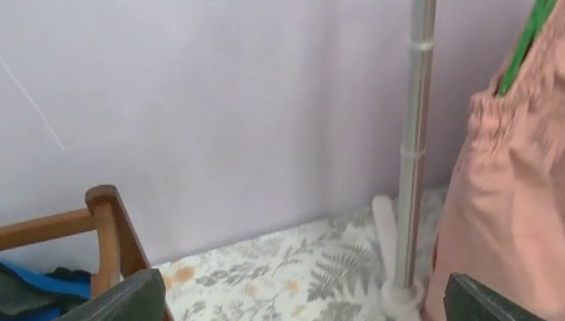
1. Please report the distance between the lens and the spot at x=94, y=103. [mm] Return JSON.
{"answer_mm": 631}
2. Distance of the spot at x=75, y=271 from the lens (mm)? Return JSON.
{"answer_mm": 750}
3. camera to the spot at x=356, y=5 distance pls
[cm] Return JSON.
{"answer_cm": 64.8}
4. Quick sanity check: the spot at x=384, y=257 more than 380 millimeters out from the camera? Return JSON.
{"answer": true}
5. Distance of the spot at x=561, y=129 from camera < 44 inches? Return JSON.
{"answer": true}
